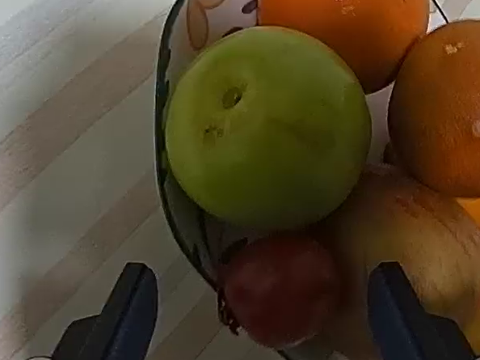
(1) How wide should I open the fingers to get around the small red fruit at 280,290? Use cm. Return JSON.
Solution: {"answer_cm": 3.0}
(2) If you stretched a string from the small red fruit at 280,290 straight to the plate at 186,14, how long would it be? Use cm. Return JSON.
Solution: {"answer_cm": 8.1}
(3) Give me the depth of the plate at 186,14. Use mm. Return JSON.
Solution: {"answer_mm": 139}
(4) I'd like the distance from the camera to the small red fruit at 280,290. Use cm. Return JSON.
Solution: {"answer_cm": 12.2}
